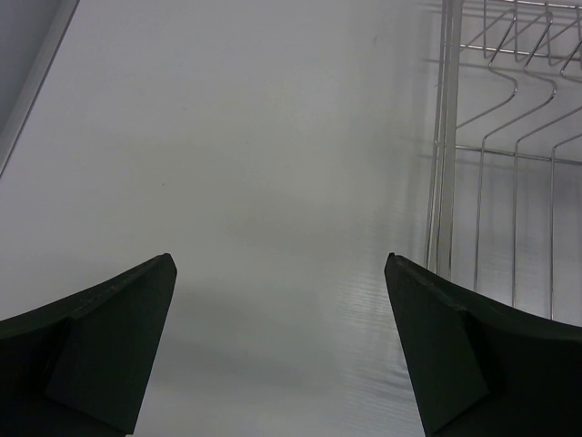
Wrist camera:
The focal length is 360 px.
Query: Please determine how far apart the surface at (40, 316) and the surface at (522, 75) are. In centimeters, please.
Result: approx 43.4 cm
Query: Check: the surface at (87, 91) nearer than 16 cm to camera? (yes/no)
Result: No
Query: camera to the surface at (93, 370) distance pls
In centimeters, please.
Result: Looks like 8.9 cm.
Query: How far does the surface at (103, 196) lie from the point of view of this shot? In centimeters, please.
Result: 34.1 cm, roughly.
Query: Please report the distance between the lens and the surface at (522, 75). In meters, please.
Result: Looks like 0.358 m.
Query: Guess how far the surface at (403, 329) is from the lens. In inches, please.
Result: The camera is 4.9 in from the surface at (403, 329).
